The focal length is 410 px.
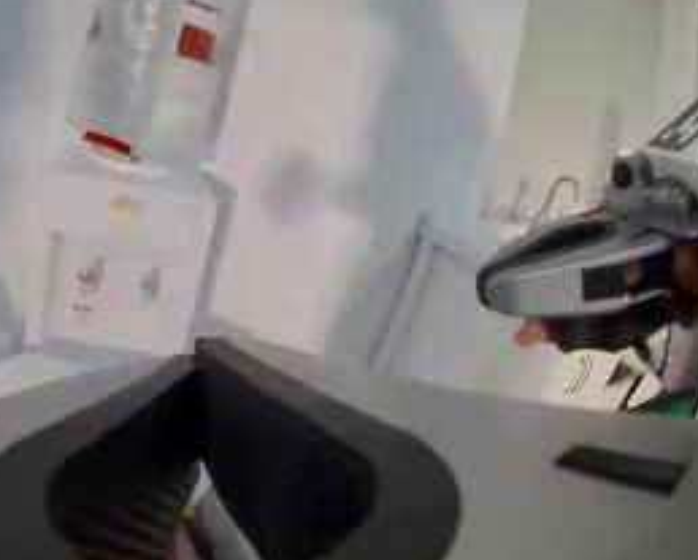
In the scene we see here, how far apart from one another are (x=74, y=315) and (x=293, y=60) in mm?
765

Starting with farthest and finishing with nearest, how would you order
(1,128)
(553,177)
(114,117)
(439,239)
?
(553,177)
(439,239)
(1,128)
(114,117)

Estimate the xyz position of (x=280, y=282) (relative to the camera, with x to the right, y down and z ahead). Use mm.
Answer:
(-187, 11, 1170)

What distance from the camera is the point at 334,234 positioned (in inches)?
46.71

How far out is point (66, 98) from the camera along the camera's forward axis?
67.2 cm

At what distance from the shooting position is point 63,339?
648 mm

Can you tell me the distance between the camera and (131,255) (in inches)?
24.68

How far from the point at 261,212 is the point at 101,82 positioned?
1.866 feet

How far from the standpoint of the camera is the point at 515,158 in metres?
1.602

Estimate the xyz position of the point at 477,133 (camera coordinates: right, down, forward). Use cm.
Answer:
(42.8, -43.6, 131.7)

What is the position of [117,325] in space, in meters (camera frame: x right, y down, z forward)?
(-0.410, 0.107, 0.692)

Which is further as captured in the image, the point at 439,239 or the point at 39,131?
the point at 439,239

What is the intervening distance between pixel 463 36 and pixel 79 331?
4.193 ft

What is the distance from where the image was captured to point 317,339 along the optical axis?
134.1 cm

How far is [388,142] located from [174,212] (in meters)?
0.714

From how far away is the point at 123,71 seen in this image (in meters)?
0.513

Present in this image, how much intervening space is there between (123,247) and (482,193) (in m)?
1.190

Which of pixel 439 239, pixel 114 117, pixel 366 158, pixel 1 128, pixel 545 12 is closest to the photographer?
pixel 114 117

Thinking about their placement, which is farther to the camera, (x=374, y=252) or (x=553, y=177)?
(x=553, y=177)

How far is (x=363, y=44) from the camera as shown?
0.982 meters

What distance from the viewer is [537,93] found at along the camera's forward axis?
154.4 centimetres

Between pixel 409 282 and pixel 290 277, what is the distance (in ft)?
1.309

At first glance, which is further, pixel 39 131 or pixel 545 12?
pixel 545 12
